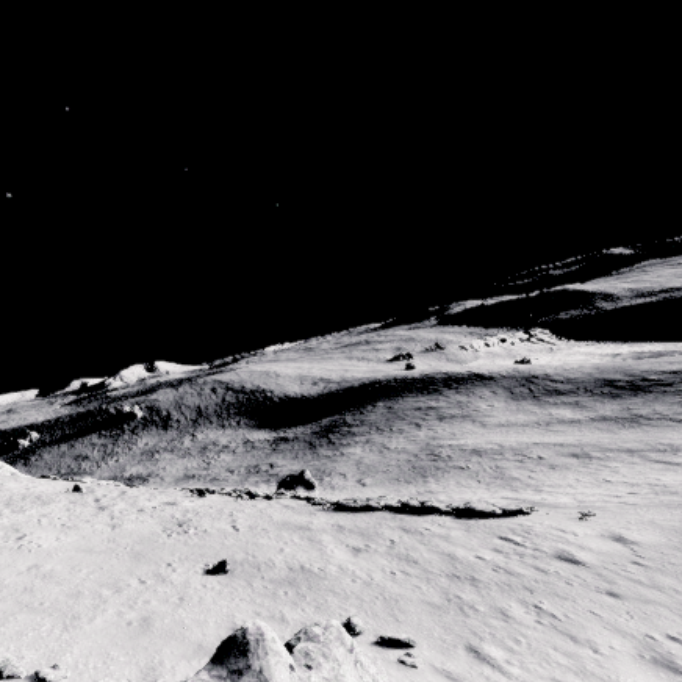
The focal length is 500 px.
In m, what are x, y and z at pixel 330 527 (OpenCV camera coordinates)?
(-0.53, 7.25, 19.67)

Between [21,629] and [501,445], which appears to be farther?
[501,445]

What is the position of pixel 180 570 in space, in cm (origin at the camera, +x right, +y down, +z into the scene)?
(-470, 665, 1420)

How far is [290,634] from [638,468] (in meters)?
32.6

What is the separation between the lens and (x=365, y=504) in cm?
2308

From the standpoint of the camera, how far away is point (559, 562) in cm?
1635

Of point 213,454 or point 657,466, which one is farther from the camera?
point 213,454

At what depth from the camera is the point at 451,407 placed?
73.1 metres

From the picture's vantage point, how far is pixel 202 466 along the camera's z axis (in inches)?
2809

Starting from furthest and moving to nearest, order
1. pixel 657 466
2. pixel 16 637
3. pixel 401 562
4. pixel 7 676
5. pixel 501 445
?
pixel 501 445
pixel 657 466
pixel 401 562
pixel 16 637
pixel 7 676

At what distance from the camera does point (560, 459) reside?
41885mm

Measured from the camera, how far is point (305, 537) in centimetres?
1828

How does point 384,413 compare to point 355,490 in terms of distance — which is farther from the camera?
point 384,413

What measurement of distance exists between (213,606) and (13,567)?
6.16 m

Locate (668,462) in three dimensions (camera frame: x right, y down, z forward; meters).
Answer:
(21.57, 8.16, 36.95)

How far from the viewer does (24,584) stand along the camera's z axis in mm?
11967

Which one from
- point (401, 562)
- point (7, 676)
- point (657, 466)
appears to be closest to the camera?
point (7, 676)

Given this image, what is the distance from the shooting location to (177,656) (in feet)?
30.8

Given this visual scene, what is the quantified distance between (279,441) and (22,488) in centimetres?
5404

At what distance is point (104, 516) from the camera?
20.2 m

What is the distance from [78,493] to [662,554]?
25631 millimetres

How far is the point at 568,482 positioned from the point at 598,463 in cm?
538

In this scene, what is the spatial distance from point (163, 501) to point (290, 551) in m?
10.9
